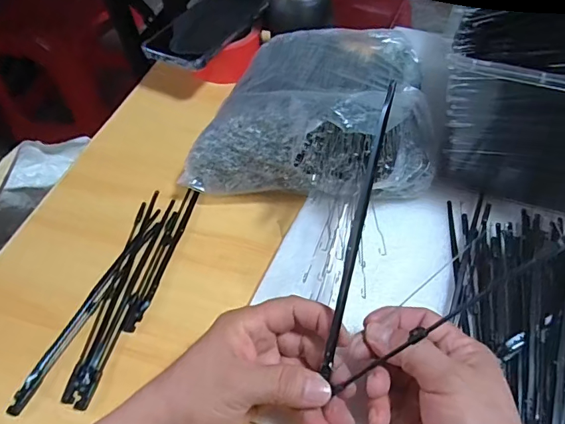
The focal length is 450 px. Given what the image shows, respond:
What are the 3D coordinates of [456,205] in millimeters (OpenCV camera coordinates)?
(158, -6, 396)

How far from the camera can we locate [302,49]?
46.6 centimetres

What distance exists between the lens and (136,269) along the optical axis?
392 millimetres

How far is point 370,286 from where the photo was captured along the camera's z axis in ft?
1.16

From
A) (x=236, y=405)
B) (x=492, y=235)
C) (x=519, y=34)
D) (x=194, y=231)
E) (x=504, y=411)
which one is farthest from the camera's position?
(x=194, y=231)

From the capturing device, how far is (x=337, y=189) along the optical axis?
37.8cm

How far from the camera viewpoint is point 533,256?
0.34 meters

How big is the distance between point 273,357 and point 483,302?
0.17 m

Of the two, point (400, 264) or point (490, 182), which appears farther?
point (490, 182)

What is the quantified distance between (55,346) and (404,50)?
16.61 inches

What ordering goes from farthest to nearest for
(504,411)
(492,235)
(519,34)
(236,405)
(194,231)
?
(194,231), (492,235), (519,34), (236,405), (504,411)

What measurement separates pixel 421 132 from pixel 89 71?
1206 millimetres

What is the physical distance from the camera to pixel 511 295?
328 millimetres

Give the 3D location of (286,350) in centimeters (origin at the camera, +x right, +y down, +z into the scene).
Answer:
(0.3, 8.9, 28.6)

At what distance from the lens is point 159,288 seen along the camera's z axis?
38.1 cm

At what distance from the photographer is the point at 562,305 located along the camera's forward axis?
30.4 centimetres

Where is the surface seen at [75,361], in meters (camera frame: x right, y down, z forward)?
(-0.154, 0.112, 0.346)

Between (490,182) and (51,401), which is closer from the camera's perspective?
(51,401)

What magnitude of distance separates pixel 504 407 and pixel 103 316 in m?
0.29

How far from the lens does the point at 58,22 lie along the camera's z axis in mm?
1227

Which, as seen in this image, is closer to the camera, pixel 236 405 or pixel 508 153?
pixel 236 405

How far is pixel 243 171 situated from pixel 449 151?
185 millimetres

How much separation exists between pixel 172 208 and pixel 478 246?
0.28 meters
